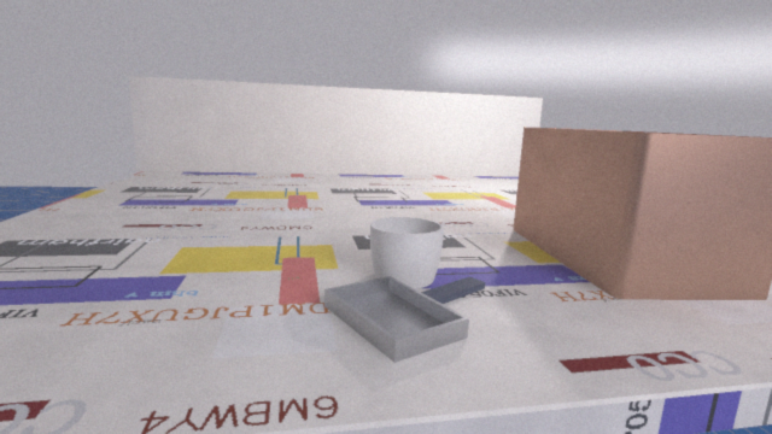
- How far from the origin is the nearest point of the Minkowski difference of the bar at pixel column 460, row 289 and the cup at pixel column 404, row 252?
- Roughly 0.015 meters
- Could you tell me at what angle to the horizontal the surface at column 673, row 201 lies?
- Roughly 90°
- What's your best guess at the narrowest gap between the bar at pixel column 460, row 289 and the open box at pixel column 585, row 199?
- Roughly 0.109 meters
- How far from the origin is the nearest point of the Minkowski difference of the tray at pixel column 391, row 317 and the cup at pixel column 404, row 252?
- Roughly 0.008 meters
